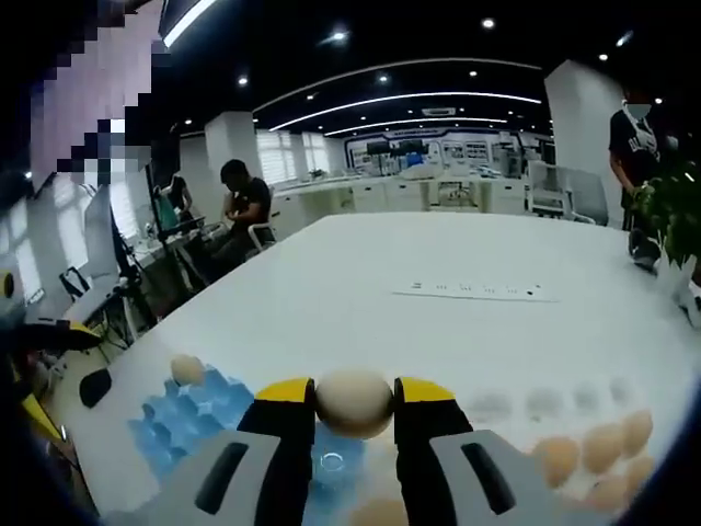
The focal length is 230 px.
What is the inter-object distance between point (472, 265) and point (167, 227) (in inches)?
70.21

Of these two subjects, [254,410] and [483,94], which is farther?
[483,94]

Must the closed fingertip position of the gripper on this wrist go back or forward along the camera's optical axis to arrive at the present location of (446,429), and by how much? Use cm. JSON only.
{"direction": "back", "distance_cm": 6.8}

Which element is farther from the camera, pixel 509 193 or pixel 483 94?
pixel 483 94

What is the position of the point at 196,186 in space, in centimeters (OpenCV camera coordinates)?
(-328.2, -175.7, 377.0)

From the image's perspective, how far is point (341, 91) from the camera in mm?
3709

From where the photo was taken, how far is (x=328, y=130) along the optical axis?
5.780 m

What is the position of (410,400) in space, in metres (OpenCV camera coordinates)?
(0.022, 0.052, 0.081)

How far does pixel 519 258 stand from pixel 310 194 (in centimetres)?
319.5

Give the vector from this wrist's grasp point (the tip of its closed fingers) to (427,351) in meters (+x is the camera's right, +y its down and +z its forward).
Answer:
(0.075, 0.039, 0.125)

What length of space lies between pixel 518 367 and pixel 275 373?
0.935 feet

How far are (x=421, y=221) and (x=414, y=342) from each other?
578mm

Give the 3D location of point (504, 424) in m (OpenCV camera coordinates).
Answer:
(0.123, 0.126, 0.129)

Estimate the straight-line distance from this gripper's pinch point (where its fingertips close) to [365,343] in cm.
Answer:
16.0

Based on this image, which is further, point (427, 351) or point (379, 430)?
point (427, 351)

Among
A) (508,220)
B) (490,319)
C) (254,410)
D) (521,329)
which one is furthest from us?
(508,220)

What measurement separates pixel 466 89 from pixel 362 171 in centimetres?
359.1

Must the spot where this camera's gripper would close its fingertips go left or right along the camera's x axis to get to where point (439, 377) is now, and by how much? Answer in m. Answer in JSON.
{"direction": "right", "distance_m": 0.078}

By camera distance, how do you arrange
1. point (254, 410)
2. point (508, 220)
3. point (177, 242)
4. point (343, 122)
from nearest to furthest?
point (254, 410) < point (508, 220) < point (177, 242) < point (343, 122)

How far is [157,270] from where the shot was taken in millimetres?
1417

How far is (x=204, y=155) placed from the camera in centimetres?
372.7

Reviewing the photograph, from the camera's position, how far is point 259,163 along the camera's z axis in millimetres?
4121

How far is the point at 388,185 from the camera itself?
98.31 inches

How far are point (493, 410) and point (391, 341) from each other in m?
0.155

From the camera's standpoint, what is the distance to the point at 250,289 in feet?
1.538

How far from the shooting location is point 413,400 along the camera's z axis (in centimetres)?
8.0

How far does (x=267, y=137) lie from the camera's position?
509.5cm
